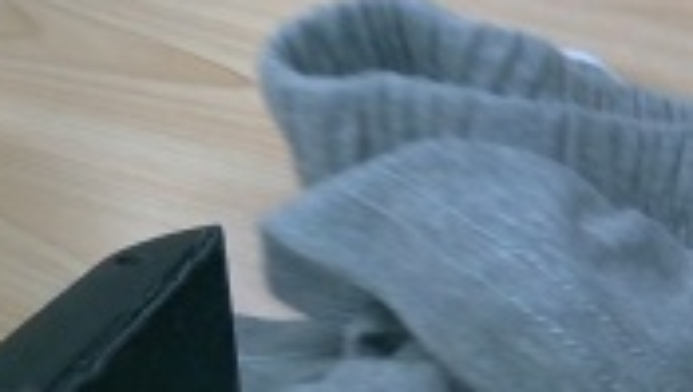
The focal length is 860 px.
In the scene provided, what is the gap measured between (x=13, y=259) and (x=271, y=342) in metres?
0.088

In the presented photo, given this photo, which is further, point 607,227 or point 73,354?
point 607,227

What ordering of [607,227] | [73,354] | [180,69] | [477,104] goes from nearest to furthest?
[73,354]
[607,227]
[477,104]
[180,69]

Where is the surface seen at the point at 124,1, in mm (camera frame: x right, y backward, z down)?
(-63, -271, -57)

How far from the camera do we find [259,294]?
0.681 feet

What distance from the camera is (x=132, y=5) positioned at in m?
0.269

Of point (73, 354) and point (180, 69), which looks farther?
point (180, 69)

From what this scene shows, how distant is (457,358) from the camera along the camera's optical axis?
0.119 m

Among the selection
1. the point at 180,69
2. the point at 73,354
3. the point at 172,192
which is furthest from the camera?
the point at 180,69

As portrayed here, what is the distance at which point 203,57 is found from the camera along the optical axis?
9.93 inches

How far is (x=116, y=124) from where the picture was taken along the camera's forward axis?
24.6 cm

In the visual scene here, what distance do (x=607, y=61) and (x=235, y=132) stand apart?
99 millimetres

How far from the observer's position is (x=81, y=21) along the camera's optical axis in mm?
270

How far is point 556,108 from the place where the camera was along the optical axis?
13.8cm

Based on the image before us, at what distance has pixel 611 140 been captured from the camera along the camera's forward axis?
13.8 centimetres

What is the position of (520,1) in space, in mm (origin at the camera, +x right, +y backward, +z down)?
(49, -237, -54)

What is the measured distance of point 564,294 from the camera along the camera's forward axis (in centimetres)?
11.4

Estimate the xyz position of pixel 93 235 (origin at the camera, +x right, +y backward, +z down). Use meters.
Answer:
(-0.060, -0.229, 0.010)

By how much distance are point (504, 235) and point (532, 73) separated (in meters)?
0.035

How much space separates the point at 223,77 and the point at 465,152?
0.127 meters

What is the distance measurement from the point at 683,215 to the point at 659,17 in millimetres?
102

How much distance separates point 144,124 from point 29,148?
1.21 inches

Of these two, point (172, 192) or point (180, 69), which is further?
point (180, 69)
